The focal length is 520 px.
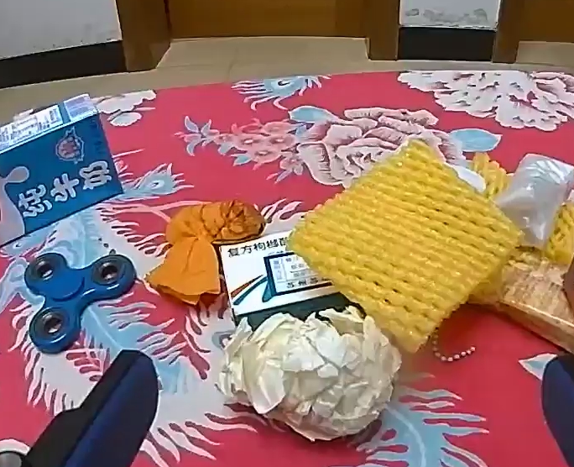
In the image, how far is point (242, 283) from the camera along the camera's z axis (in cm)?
24.7

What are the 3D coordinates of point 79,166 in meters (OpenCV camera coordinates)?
(-0.135, -0.042, 0.313)

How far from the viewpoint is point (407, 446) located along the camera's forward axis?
0.197m

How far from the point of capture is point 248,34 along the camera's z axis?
6.306 ft

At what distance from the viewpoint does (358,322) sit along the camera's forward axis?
0.648 feet

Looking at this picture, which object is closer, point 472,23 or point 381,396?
point 381,396

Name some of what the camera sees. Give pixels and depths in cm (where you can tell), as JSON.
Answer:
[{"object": "clear bag", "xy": [540, 185]}, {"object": "bead chain", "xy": [456, 356]}, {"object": "large crumpled paper ball", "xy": [313, 369], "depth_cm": 17.2}, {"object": "blue fidget spinner", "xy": [78, 298], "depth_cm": 26.2}, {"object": "medicine box", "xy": [275, 281], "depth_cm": 24.6}, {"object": "blue milk carton", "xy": [36, 181], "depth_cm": 30.3}]

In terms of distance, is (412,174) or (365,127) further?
(365,127)

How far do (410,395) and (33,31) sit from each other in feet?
6.506

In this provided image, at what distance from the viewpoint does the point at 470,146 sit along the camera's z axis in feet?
1.150

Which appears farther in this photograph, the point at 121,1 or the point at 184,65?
the point at 184,65

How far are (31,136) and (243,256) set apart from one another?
0.508 ft

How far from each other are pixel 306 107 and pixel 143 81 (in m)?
1.488

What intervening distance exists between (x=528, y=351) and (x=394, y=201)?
0.098 meters

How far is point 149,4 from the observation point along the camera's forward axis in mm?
1732

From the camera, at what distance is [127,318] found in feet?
0.854

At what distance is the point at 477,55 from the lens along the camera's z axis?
5.485 feet

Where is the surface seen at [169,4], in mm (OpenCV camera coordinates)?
(-489, -896, 1874)
